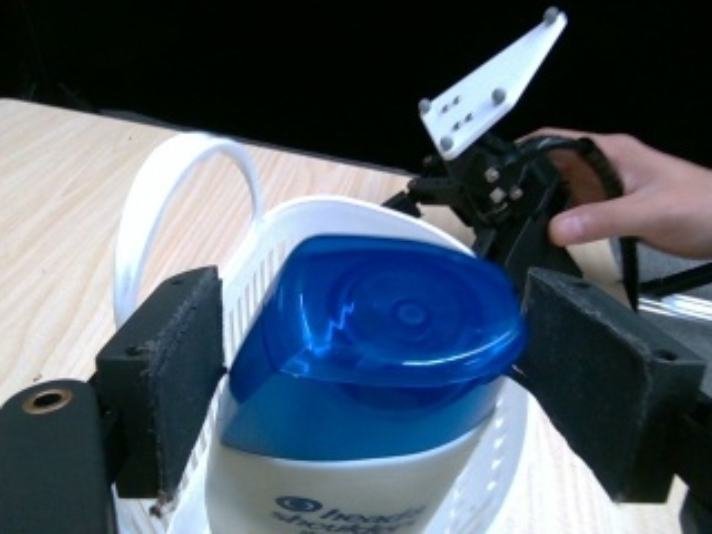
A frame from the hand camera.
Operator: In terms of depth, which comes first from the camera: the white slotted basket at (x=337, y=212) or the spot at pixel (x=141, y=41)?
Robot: white slotted basket at (x=337, y=212)
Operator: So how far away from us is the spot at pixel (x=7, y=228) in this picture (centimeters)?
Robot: 32.1
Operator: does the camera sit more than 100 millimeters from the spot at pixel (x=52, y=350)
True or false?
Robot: True.
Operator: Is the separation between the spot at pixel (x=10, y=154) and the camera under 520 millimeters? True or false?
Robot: True.
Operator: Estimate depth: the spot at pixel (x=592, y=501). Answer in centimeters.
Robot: 24.0
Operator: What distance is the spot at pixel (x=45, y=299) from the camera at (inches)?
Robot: 11.0
